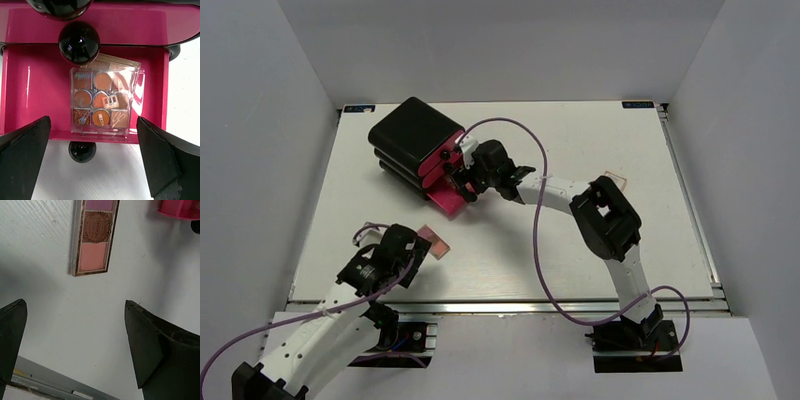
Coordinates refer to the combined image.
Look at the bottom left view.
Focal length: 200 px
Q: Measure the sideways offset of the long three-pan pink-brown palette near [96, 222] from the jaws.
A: right 0.020 m
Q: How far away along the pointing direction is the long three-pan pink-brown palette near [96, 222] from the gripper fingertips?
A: approx. 0.092 m
